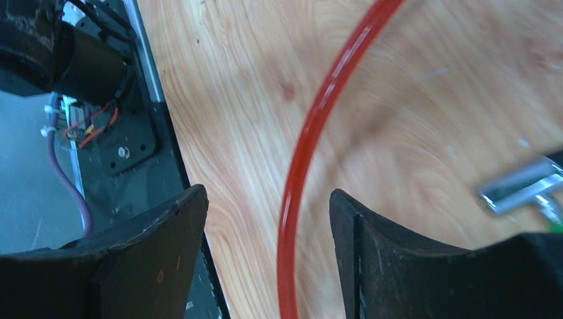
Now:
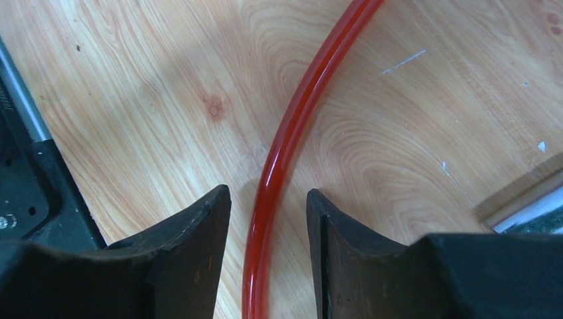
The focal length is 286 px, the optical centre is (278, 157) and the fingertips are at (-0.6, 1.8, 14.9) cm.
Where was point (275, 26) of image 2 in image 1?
[341, 42]
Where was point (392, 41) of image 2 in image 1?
[423, 60]
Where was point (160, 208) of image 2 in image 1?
[235, 157]
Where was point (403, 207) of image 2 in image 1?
[416, 175]
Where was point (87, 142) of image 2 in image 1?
[190, 105]
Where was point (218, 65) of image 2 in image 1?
[297, 63]
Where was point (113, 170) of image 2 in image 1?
[205, 126]
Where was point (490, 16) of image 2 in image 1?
[495, 51]
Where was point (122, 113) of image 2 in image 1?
[220, 88]
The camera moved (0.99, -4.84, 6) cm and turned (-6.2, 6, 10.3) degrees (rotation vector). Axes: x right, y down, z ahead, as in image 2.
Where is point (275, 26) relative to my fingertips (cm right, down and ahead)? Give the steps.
Same point in image 1: (341, 42)
Lens distortion: small
Without the rotation = (341, 42) rotated by (6.2, -6, -10.3) degrees = (288, -1)
Parallax in y = -1 - 26 = -27 px
Pixels from centre = -1 - 157 = -158 px
Depth = (focal length * move down - pixels from centre * move ahead) / parallax = (286 * (-4.84) - (-158) * 6) / (-27) = (-1384.24 - (-948)) / (-27) = -436.24 / (-27) = 16.2 cm
Right of the camera = (x - centre x) * depth / focal length = (275 - 278) * 16.2 / 286 = -0.2 cm
Down from the camera = (y - centre y) * depth / focal length = (26 - 157) * 16.2 / 286 = -7.4 cm
Offset = (right, down, depth) - fingertips = (-0.2, -7.4, 16.2) - (-0.6, 1.8, 14.9) = (0.4, -9.2, 1.3) cm
Between the fingers? no
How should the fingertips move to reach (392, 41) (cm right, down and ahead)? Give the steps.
Same point in image 1: (423, 60)
Lens distortion: small
Without the rotation = (423, 60) rotated by (6.2, -6, -10.3) degrees = (371, 7)
Parallax in y = 7 - 41 = -34 px
Pixels from centre = 7 - 157 = -150 px
Depth = (focal length * move down - pixels from centre * move ahead) / parallax = (286 * (-4.84) - (-150) * 6) / (-34) = (-1384.24 - (-900)) / (-34) = -484.24 / (-34) = 14.2 cm
Right of the camera = (x - centre x) * depth / focal length = (392 - 278) * 14.2 / 286 = 5.7 cm
Down from the camera = (y - centre y) * depth / focal length = (41 - 157) * 14.2 / 286 = -5.8 cm
Offset = (right, down, depth) - fingertips = (5.7, -5.8, 14.2) - (-0.6, 1.8, 14.9) = (6.3, -7.6, -0.7) cm
Between the fingers? no
